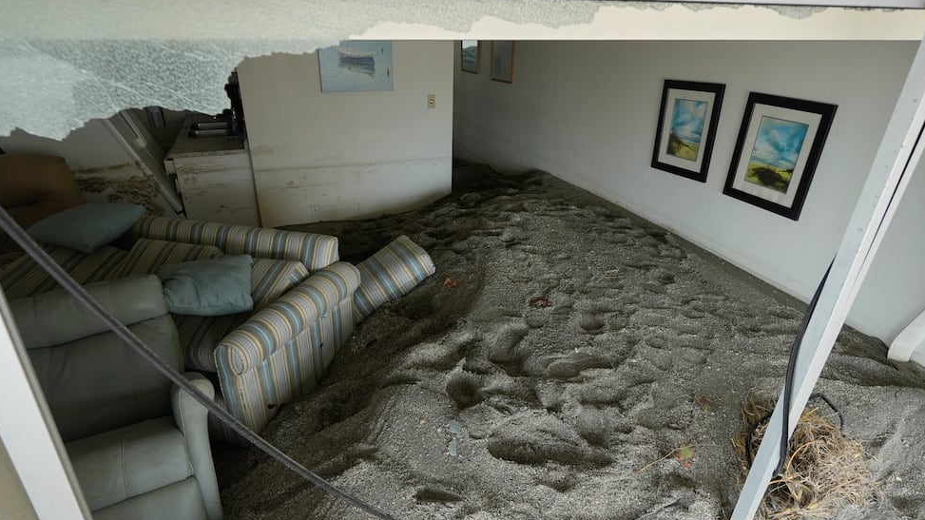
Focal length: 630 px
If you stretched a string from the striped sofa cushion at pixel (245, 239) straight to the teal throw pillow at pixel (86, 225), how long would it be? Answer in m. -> 0.467 m
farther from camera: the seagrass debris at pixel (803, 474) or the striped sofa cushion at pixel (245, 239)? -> the striped sofa cushion
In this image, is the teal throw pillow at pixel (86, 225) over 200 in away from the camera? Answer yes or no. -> no
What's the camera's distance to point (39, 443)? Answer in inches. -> 26.8 in
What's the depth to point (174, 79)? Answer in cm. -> 61.2 cm
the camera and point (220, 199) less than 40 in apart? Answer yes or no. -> no
